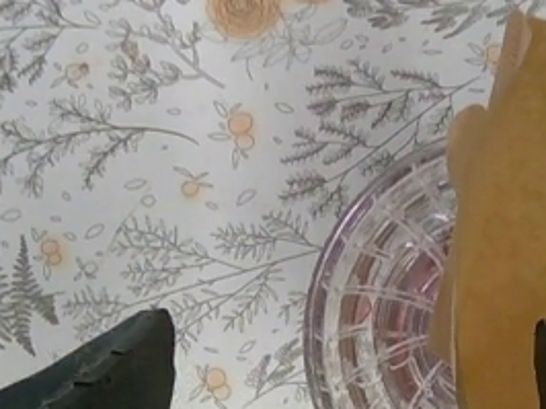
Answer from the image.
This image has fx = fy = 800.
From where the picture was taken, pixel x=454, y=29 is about 0.418 m away.
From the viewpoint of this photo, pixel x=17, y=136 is 0.439 m away.
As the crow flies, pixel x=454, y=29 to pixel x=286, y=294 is 0.165 m.
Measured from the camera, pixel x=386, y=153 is 0.412 m away.
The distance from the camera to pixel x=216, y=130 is 0.426 m.
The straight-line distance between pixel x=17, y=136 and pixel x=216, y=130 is 0.106 m.
